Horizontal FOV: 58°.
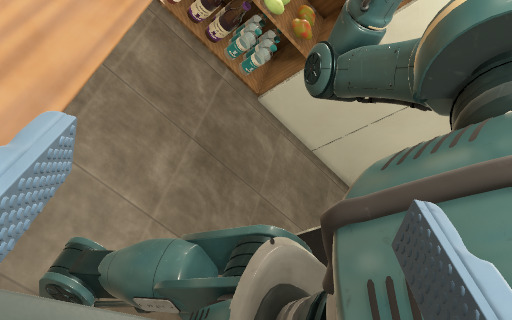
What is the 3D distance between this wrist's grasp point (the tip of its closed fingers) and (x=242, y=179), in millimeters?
1784

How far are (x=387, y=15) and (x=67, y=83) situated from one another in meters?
0.42

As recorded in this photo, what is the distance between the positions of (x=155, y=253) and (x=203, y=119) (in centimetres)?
123.0

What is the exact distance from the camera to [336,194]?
7.762 feet

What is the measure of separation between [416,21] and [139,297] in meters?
1.44

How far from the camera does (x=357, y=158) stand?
7.511ft

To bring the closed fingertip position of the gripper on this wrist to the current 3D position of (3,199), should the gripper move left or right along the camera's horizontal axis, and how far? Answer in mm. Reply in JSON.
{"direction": "left", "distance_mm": 51}

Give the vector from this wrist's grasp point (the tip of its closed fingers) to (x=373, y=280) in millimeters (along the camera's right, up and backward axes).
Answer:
(69, -59, -104)

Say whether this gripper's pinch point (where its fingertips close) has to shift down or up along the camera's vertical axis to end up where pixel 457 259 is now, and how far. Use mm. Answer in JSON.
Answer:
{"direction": "down", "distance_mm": 19}

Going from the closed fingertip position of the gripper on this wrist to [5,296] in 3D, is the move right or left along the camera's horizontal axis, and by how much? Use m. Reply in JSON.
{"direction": "left", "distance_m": 0.029}

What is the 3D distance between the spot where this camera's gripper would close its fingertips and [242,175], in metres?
1.79

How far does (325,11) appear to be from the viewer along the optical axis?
213.8 centimetres

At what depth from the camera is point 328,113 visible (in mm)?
2124

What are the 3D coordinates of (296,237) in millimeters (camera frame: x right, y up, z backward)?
(57, -108, -644)

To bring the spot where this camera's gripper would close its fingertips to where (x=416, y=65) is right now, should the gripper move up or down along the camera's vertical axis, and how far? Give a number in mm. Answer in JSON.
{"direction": "up", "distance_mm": 96}

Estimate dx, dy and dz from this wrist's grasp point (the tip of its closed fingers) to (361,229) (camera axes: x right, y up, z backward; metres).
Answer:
(0.066, -0.033, -0.122)

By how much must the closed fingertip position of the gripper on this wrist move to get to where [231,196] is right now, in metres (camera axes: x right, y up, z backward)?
(-0.095, -0.139, -1.706)

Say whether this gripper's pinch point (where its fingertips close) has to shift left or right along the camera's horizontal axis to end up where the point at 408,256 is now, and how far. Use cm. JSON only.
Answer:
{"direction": "right", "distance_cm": 5.2}

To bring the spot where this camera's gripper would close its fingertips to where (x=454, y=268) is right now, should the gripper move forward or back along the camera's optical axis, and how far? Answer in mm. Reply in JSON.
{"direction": "back", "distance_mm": 30}

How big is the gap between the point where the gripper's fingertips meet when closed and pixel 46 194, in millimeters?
60
